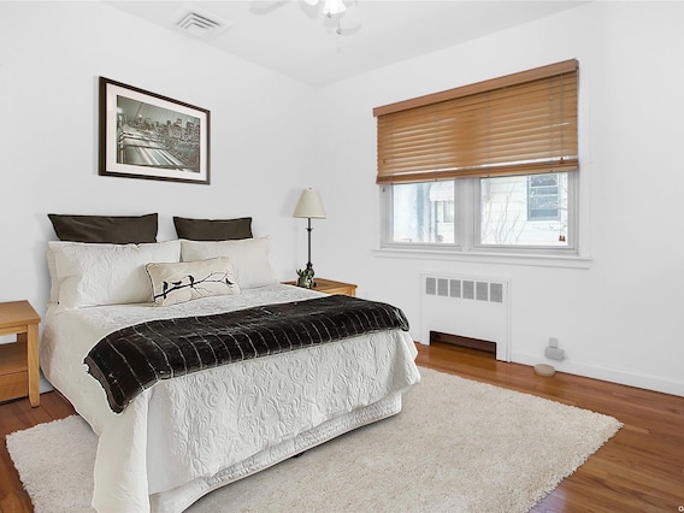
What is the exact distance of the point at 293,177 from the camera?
14.5 feet

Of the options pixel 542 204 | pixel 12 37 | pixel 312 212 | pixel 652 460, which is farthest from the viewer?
pixel 312 212

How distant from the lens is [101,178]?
3.04 meters

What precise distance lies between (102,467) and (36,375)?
1372 mm

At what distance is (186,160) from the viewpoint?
3.51 meters

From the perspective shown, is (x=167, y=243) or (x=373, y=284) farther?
(x=373, y=284)

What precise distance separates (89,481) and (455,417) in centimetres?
174

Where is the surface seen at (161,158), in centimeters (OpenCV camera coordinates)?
(-140, -76, 335)

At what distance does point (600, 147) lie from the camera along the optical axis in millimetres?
2927

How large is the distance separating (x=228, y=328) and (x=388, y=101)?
2967 millimetres

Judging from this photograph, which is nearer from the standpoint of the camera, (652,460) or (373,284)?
(652,460)

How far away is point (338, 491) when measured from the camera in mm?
1688

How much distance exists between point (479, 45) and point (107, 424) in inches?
140

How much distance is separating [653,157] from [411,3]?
1.86 meters

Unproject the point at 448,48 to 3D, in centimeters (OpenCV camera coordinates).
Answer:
(89, -174, 364)

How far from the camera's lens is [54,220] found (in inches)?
108

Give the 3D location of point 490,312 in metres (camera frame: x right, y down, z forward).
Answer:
(1.19, 0.45, 3.49)

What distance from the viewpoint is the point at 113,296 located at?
254 cm

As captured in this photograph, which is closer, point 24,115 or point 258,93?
point 24,115

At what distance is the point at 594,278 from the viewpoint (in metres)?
2.99

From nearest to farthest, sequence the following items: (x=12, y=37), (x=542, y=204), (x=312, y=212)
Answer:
(x=12, y=37) → (x=542, y=204) → (x=312, y=212)

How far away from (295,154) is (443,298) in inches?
81.6

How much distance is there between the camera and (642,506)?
1621 millimetres
